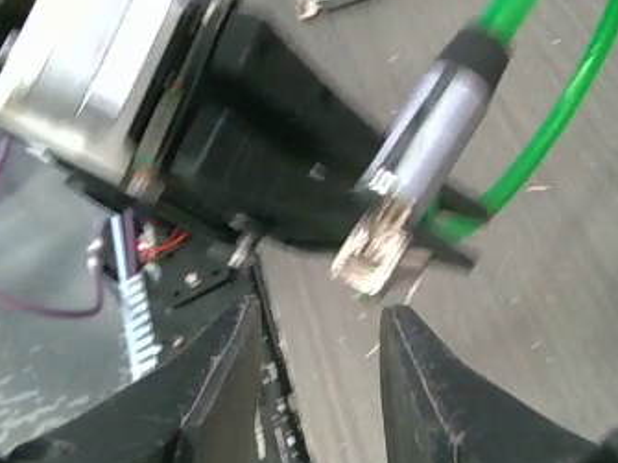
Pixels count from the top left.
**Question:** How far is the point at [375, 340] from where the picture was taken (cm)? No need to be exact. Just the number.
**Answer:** 52

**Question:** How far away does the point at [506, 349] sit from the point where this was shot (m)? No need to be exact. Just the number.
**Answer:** 0.47

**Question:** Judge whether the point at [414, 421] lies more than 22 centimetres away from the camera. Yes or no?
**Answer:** No.

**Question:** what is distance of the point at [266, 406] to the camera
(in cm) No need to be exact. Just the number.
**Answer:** 55

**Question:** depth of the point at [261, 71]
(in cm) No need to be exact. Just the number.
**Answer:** 23

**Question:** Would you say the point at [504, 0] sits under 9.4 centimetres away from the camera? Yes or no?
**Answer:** No.

